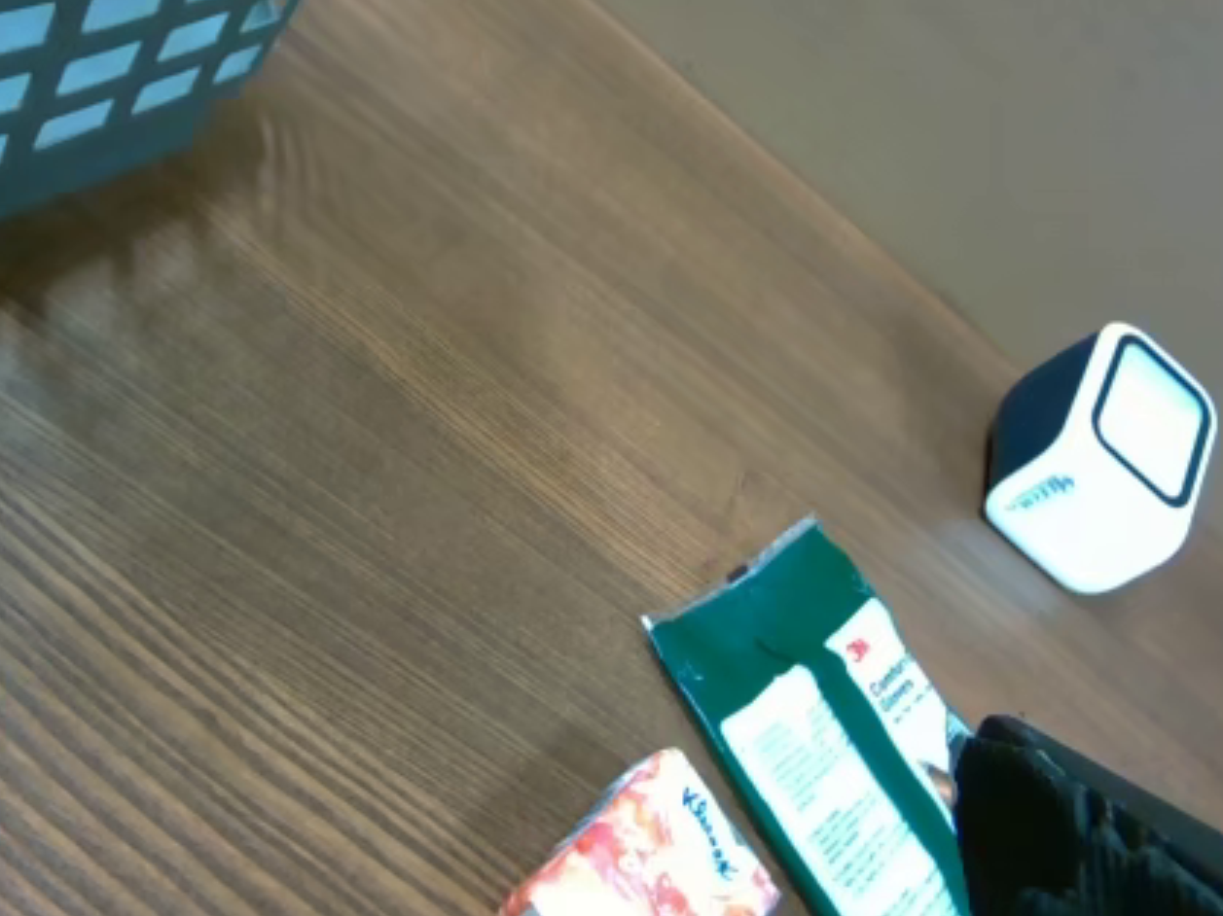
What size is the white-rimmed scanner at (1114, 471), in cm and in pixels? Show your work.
Physical size: about 11.9 cm
Endpoints: (1023, 380), (1184, 541)
Size in pixels = sqrt((1184 - 1023)^2 + (541 - 380)^2) = 228 px
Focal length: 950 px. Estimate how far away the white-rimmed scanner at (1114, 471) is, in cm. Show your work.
Distance from the camera = focal length * physical size / size in pixels = 950 * 11.9 / 228 = 49.6 cm
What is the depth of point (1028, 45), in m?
0.528
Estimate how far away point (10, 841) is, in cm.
21.6
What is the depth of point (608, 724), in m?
0.317
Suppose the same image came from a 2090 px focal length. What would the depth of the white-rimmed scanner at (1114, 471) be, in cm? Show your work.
Distance from the camera = focal length * physical size / size in pixels = 2090 * 11.9 / 228 = 109.1 cm
